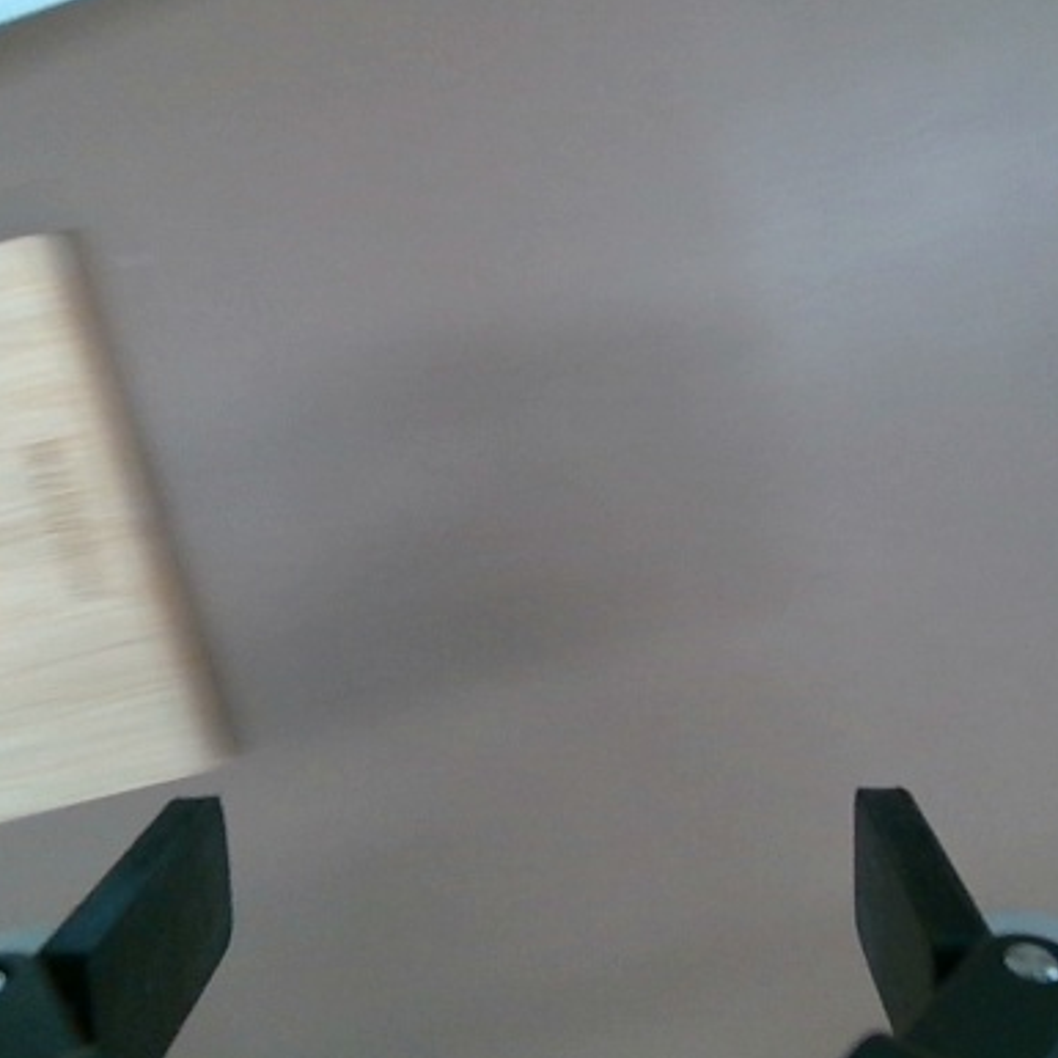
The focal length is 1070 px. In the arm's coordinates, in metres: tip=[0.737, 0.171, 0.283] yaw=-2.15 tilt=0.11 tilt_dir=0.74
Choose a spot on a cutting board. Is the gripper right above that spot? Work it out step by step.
Cutting board: at (72, 699)
Going straight down, the gripper lands at: (652, 502)
Gap right in the image ≈ -0.256 m
Gap up in the image ≈ -0.087 m
Image right, in the arm's axes = (cos(yaw), sin(yaw)) = (cos(-2.15), sin(-2.15)) = (-0.547, -0.837)
Image up, in the arm's axes = (-sin(yaw), cos(yaw)) = (0.837, -0.547)
Move = gap right · image right + gap up · image up = -0.256 · (-0.547, -0.837) + (-0.087) · (0.837, -0.547) = (0.067, 0.262) m
Target = tip + move = (0.737, 0.171) + (0.067, 0.262) = (0.804, 0.433) m
Length of the move = √(0.067² + 0.262²) = 0.270 m
Lined up (within 0.02 m)? 0.270 ≥ 0.02, so no
